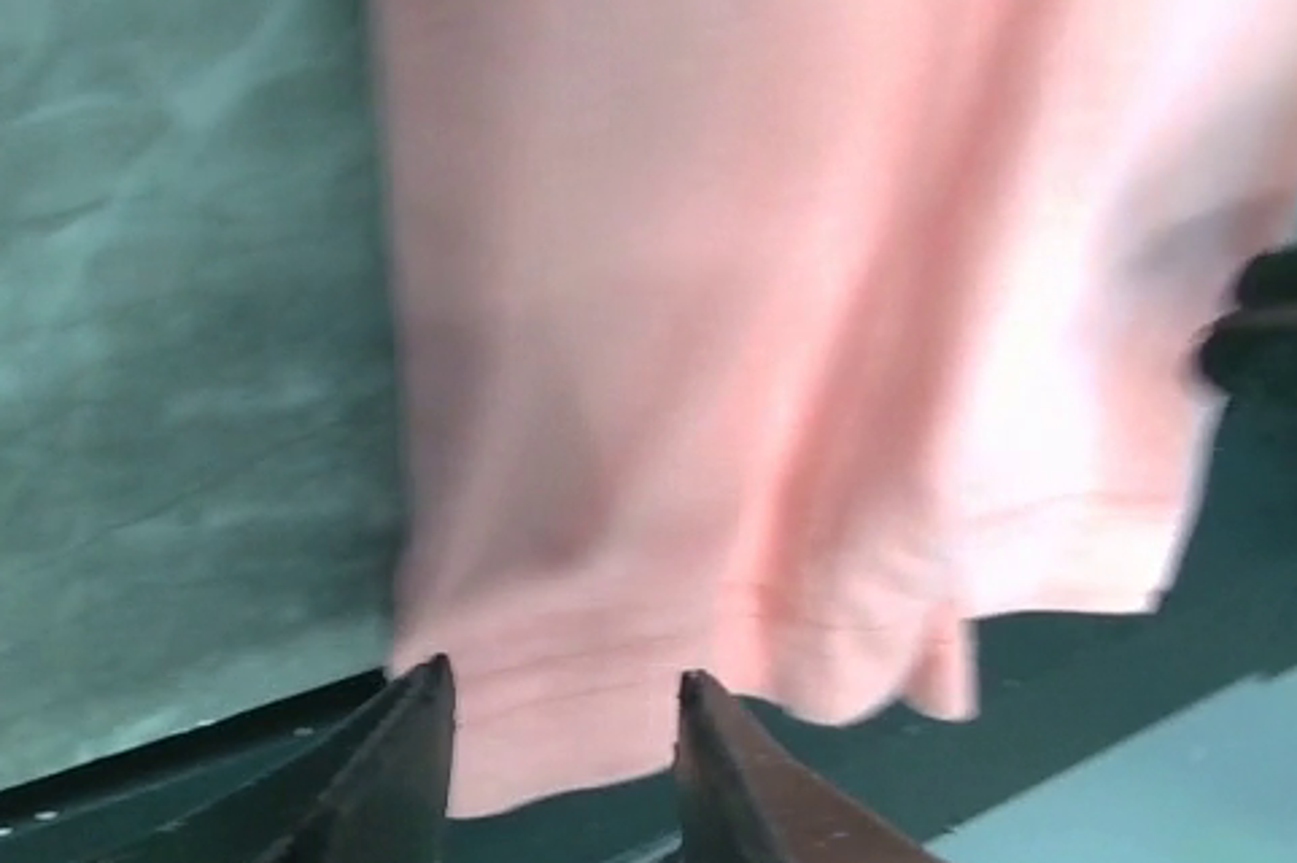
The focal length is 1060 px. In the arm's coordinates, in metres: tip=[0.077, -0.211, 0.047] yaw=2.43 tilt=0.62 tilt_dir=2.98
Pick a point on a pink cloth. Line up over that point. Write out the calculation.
Pink cloth: pixel (821, 233)
Going straight down, the gripper lands at: (470, 581)
Offset right in the picture ≈ 0.065 m
Offset up in the picture ≈ 0.048 m
Picture right, in the arm's axes = (cos(yaw), sin(yaw)) = (cos(2.43), sin(2.43)) = (-0.757, 0.653)
Picture up, in the arm's axes = (-sin(yaw), cos(yaw)) = (-0.653, -0.757)
Move = offset right * picture right + offset up * picture up = 0.065 * (-0.757, 0.653) + 0.048 * (-0.653, -0.757) = (-0.081, 0.006) m
Target = tip + move = (0.077, -0.211) + (-0.081, 0.006) = (-0.004, -0.205) m
Length of the move = sqrt((-0.081)^2 + 0.006^2) = 0.081 m
Lined up already (within 0.02 m)? 0.081 >= 0.02, so no
